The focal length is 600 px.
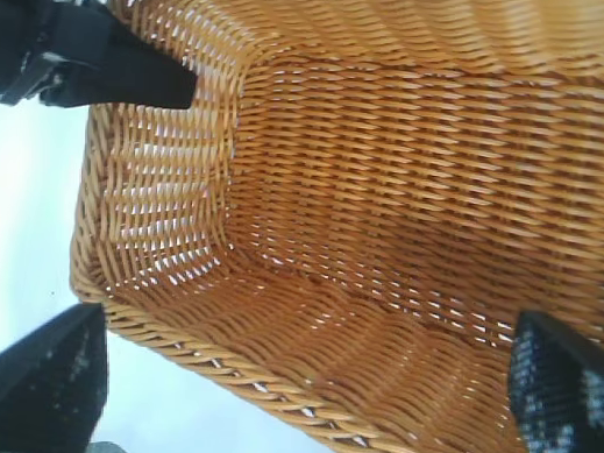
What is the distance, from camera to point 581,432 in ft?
0.315

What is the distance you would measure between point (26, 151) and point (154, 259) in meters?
0.293

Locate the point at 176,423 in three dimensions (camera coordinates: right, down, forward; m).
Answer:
(-0.084, 0.131, 0.412)

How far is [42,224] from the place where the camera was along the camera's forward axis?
51.7 centimetres

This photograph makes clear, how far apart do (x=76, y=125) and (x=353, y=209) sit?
30.0 cm

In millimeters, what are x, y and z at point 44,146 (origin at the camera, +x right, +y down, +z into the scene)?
(-224, -70, 524)

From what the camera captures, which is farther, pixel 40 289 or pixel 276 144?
pixel 40 289

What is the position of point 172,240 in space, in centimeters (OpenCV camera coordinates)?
(-7.0, 0.7, 32.5)

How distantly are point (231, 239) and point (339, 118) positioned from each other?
0.312 feet

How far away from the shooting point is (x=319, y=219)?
1.036 feet

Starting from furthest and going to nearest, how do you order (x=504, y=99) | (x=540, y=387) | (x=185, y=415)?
(x=185, y=415), (x=504, y=99), (x=540, y=387)

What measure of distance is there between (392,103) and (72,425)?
0.225m

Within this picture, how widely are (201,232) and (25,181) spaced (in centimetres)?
27.8

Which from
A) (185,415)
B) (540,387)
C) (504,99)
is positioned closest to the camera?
(540,387)

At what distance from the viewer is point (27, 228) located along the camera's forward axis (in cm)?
53.1

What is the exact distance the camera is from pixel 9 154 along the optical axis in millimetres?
554

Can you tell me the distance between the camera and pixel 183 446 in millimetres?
407

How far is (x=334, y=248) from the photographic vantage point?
30.9 cm

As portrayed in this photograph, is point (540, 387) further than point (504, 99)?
No

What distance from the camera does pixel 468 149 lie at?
0.886 feet

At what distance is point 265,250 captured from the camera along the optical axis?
1.100ft

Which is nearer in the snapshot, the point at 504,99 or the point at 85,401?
the point at 85,401

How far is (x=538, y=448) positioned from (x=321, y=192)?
216 mm
